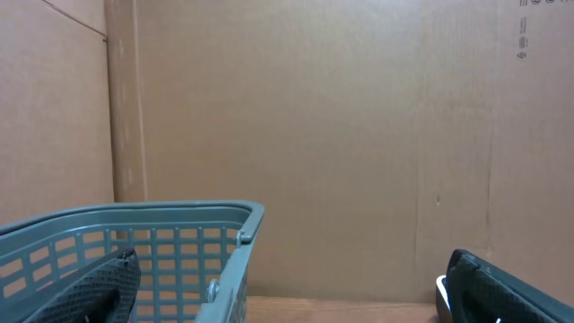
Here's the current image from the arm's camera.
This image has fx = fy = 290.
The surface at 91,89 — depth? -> Around 67.5cm
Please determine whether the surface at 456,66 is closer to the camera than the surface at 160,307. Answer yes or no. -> No
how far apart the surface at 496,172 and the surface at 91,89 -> Around 91.1cm
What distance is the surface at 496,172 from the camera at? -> Around 59.3cm
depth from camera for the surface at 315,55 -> Around 62.6cm
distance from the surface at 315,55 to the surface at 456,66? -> Around 28.8cm
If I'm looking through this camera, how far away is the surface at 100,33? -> Around 69.5cm
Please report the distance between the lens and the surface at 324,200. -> Around 65.8cm
